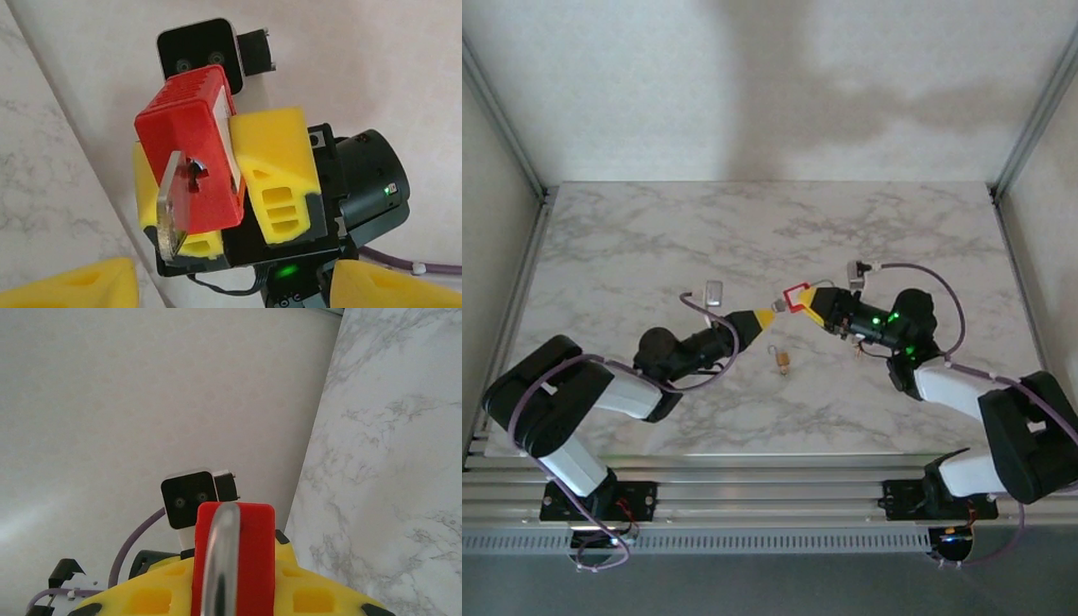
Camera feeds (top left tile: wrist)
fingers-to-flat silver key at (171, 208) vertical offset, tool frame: Up 1.5 cm
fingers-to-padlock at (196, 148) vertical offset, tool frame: Up 2.0 cm
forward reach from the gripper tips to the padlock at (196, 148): 2.7 cm
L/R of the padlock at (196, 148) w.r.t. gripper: Left
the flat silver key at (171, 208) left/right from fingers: Left 1.5 cm
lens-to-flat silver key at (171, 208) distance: 9.5 cm
